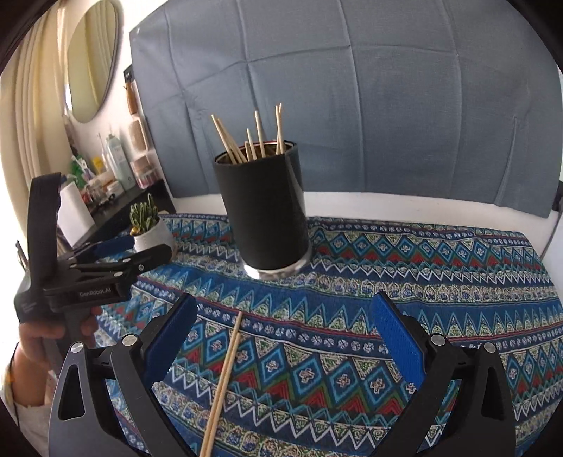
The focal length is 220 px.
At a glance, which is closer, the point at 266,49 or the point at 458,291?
the point at 458,291

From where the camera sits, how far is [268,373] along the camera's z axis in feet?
0.609

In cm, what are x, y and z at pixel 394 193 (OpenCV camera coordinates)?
(24.0, -8.5, 40.6)

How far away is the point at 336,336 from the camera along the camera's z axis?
0.209 m

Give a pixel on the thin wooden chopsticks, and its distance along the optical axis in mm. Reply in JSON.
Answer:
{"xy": [225, 380], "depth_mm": 181}

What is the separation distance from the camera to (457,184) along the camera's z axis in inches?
13.05

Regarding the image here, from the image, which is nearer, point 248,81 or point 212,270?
point 212,270

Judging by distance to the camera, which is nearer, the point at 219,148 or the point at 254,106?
the point at 254,106

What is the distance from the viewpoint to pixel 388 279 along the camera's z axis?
25.6cm

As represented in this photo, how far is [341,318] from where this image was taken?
22.7 cm

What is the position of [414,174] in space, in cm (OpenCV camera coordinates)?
(26.8, -12.0, 36.5)

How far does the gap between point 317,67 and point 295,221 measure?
0.296 meters

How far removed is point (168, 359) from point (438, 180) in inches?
19.30

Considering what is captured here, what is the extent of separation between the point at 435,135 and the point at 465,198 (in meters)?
0.162

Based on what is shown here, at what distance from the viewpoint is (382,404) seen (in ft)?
0.446

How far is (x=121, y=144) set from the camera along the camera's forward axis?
0.576 metres

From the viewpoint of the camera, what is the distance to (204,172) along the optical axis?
541 millimetres

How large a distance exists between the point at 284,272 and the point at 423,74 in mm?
421

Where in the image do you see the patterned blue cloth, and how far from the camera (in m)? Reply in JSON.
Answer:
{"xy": [422, 267], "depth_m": 0.257}
